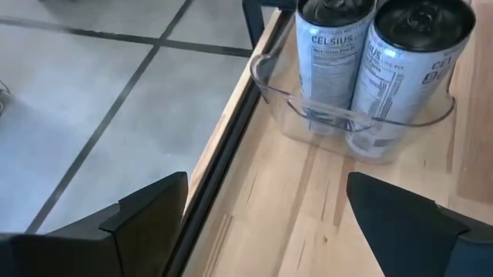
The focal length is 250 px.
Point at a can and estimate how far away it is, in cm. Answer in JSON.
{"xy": [420, 30], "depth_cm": 15.4}
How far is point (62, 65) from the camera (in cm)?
208.8
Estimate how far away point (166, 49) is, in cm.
185.7
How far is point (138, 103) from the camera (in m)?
1.659
